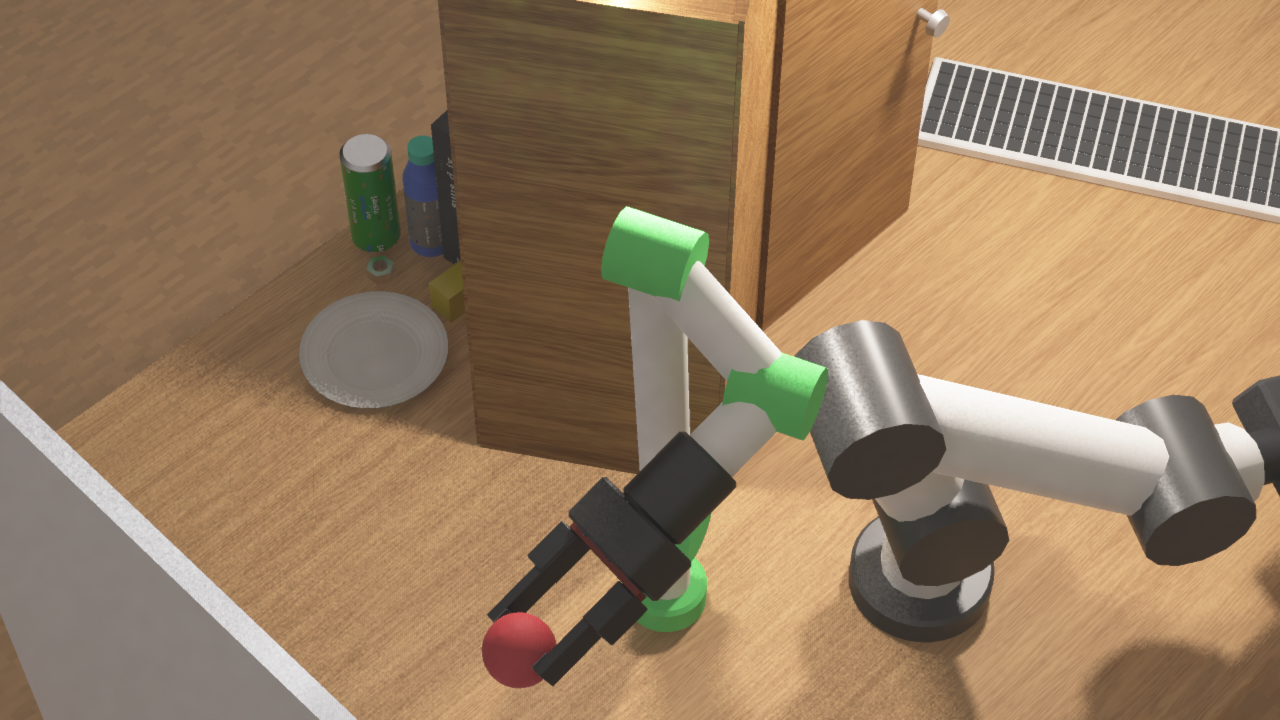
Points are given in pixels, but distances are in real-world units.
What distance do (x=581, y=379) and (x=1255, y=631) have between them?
67.6cm

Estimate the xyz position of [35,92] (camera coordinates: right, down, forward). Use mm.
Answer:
(-1022, -452, 3896)

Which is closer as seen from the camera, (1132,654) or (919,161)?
(1132,654)

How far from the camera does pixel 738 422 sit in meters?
1.720

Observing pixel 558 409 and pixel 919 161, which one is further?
pixel 919 161

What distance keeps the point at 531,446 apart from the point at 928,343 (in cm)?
42.9

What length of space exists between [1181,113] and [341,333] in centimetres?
95.7

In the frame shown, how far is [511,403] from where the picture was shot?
222.0cm

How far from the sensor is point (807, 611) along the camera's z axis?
7.132 feet

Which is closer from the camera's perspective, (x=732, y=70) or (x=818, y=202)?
(x=732, y=70)

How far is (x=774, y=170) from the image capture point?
2.186m

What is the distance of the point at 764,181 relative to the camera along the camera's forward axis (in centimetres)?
219.4

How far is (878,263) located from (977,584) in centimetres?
42.9

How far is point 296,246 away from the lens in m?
3.687

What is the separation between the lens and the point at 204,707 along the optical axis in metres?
1.993

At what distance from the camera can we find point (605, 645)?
2150 mm

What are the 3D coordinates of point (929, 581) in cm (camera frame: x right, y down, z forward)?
(26.2, 20.0, 208.2)
